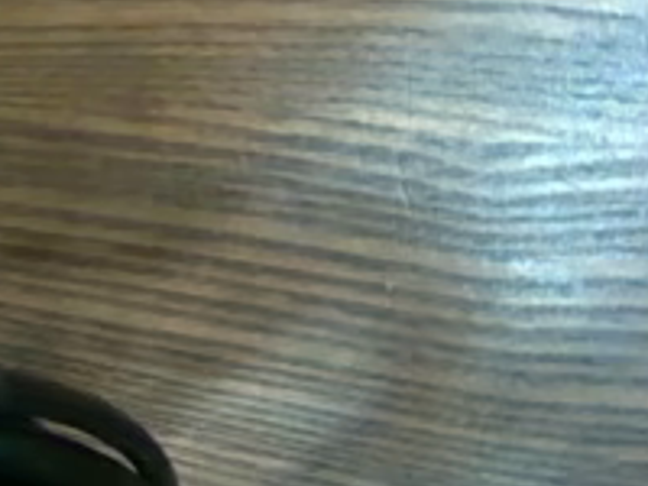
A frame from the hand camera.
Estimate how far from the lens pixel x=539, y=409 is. 0.182 meters
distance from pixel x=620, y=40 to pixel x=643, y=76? 0.007 meters
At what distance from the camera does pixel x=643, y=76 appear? 0.174 meters
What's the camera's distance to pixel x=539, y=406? 0.182 meters
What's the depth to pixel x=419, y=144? 0.186 meters
